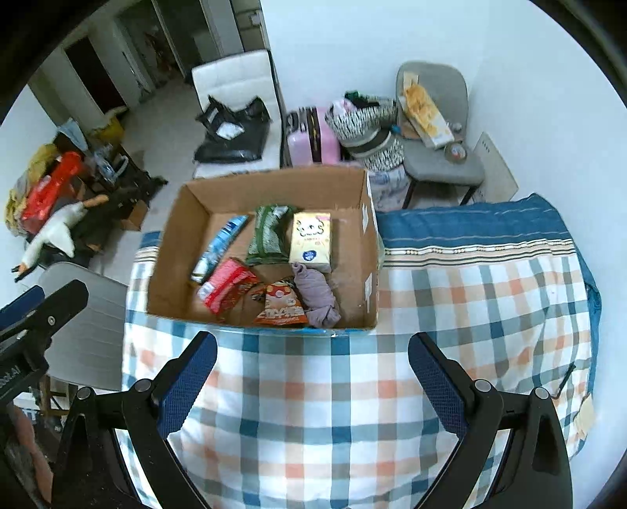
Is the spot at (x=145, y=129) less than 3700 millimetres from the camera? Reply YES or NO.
YES
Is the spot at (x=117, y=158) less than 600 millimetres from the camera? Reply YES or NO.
NO
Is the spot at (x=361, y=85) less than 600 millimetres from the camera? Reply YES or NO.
NO
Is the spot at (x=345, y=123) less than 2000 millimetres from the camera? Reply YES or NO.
YES
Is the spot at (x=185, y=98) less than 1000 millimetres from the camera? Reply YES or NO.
NO
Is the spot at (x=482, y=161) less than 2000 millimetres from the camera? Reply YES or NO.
YES
